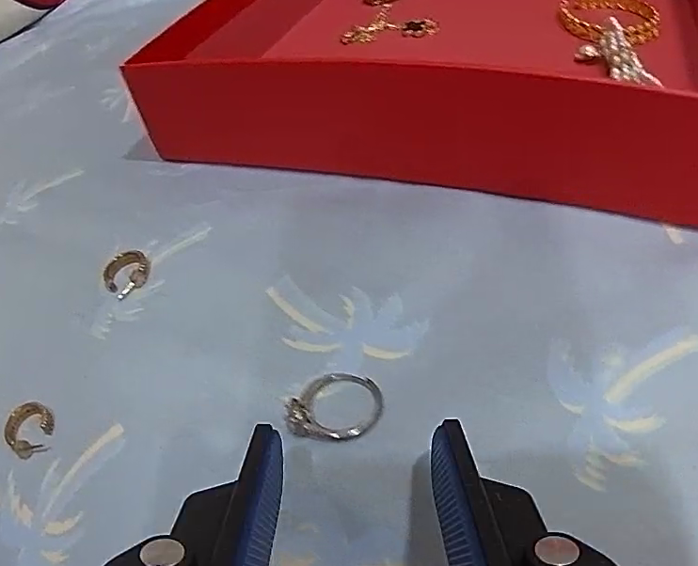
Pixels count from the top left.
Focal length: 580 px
* **true distance point [113, 492] to point [180, 348]:** 4.9 centimeters.
* **dist point [467, 494] to point [259, 480]:** 3.7 centimeters.
* **depth difference (point [249, 169] farther than point [259, 480]):** 13.0 centimeters.
* **closest to lens, point [180, 348] or point [467, 494]:** Point [467, 494].
* **point [590, 48] depth from viewpoint:** 24.6 centimeters.
* **z offset point [420, 116] from point [113, 492]:** 3.9 centimeters.
